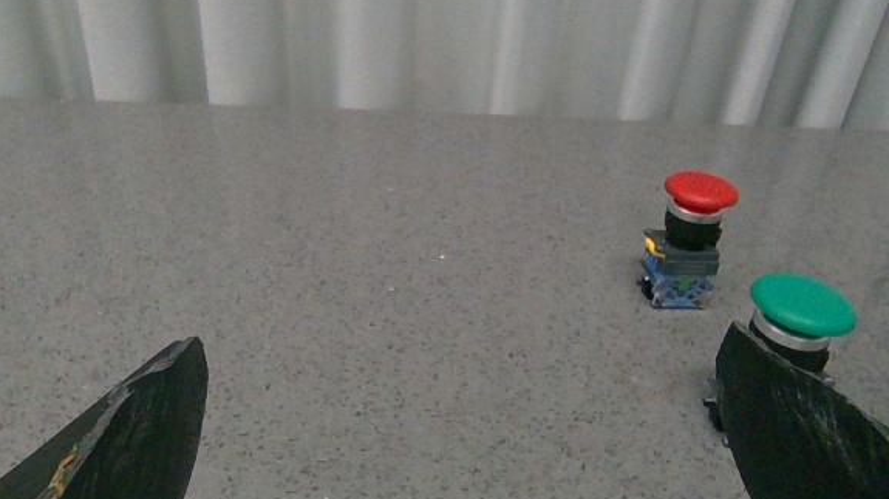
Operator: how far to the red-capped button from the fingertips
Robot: roughly 28.6 centimeters
